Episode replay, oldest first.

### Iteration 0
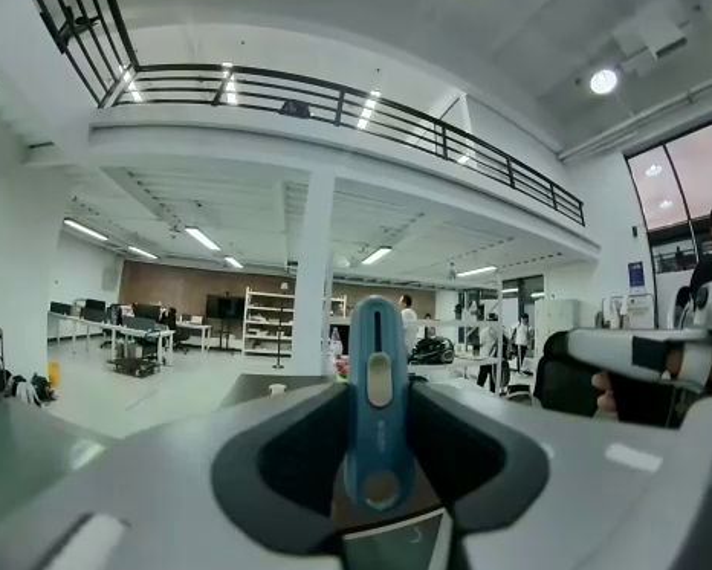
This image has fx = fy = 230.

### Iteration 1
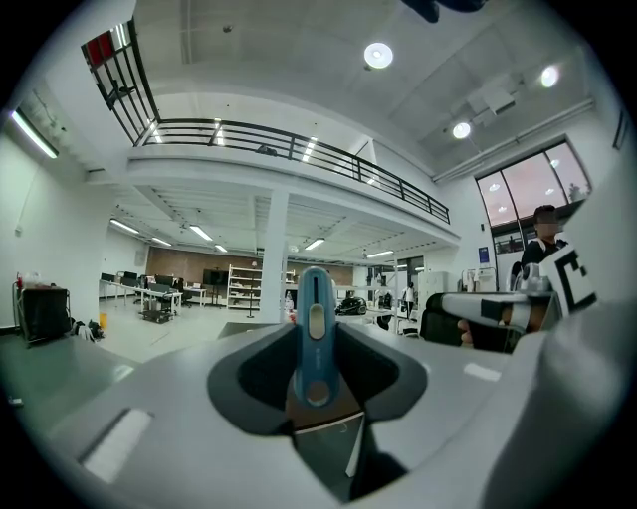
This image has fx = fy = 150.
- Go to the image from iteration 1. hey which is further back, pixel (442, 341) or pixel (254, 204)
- pixel (254, 204)
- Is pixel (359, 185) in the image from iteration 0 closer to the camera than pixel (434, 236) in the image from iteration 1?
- yes
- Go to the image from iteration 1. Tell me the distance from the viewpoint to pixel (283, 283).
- about 172 centimeters
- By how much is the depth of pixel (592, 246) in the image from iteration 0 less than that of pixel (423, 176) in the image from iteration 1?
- 85 centimeters
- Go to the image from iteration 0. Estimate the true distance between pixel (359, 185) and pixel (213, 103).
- about 172 centimeters
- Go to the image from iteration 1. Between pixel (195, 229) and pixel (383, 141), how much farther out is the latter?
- about 44 centimeters
